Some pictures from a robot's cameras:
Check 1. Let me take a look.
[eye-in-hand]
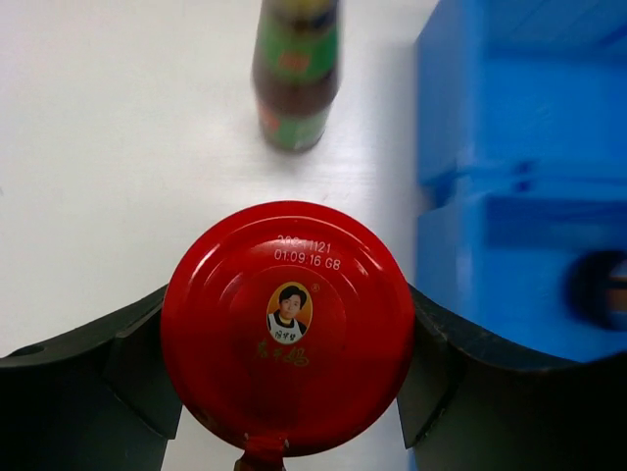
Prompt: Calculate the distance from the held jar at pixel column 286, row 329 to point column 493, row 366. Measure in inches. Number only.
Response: 1.9

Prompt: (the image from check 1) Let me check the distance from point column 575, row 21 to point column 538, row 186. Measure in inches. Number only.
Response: 7.1

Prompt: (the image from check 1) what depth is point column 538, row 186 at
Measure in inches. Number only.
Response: 8.4

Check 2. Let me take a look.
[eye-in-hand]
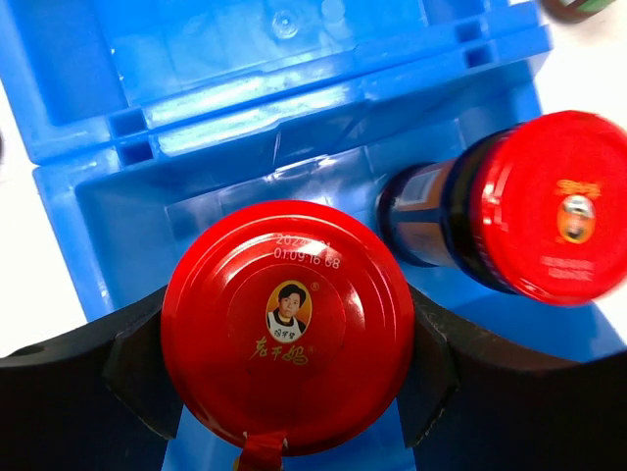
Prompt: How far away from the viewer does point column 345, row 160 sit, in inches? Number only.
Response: 10.0

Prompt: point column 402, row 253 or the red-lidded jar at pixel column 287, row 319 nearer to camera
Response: red-lidded jar at pixel column 287, row 319

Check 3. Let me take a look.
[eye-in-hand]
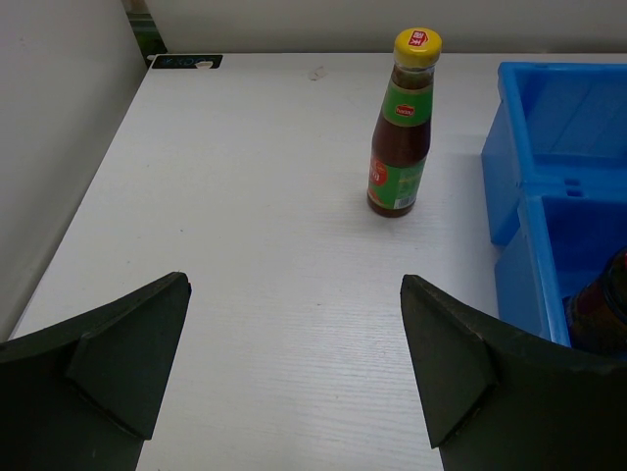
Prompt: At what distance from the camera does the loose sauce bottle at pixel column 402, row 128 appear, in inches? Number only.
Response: 12.4

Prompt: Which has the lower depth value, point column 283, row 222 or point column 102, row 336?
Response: point column 102, row 336

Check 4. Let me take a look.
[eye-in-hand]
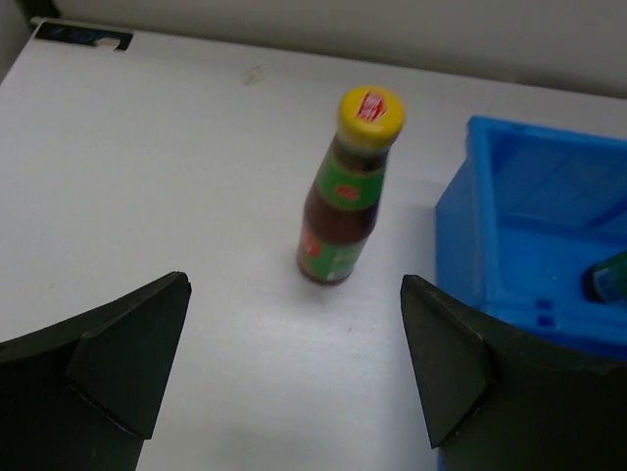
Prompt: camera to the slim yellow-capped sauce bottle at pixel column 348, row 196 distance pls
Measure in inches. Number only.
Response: 8.7

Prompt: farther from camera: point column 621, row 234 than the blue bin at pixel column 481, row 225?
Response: yes

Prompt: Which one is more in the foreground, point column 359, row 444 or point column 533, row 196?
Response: point column 359, row 444

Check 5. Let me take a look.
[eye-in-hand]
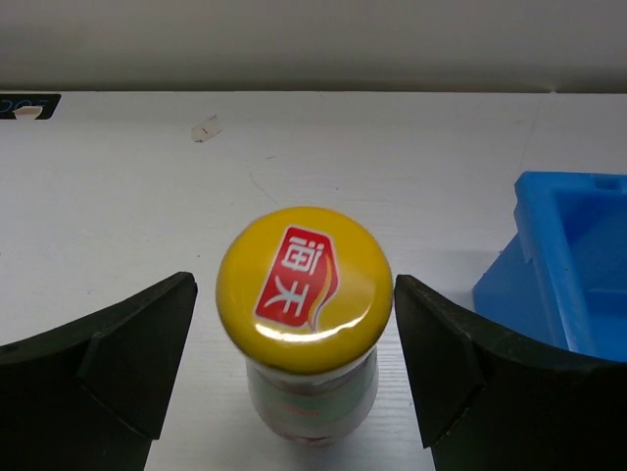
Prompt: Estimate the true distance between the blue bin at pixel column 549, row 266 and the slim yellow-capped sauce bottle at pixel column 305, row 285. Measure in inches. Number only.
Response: 5.1

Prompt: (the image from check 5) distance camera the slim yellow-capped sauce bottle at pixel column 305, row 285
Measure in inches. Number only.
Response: 2.6

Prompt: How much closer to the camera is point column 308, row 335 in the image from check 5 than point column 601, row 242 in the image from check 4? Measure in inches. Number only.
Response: 12.6

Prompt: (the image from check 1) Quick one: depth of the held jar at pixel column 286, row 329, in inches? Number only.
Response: 3.7

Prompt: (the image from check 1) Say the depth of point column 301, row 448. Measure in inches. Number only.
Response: 3.8

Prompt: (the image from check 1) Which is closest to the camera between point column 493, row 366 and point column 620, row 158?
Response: point column 493, row 366

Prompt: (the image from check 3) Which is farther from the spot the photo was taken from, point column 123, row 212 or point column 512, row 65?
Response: point column 123, row 212

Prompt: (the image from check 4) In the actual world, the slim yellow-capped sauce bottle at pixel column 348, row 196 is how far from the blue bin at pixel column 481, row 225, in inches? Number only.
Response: 3.9

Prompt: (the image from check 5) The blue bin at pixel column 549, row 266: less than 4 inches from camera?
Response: no

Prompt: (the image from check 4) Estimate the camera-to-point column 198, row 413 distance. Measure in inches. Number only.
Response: 11.5

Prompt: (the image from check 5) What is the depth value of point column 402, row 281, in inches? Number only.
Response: 5.4

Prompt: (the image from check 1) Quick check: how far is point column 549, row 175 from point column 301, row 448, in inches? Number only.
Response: 7.9

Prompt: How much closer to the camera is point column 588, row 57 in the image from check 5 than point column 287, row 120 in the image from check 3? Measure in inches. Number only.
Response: 6.8

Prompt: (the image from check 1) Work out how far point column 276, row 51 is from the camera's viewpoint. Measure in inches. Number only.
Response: 6.7

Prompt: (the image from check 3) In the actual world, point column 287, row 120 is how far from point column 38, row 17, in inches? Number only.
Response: 12.1

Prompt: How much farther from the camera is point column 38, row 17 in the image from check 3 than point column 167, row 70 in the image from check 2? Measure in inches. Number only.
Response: 7.6

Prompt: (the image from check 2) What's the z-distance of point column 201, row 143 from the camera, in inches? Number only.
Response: 5.5

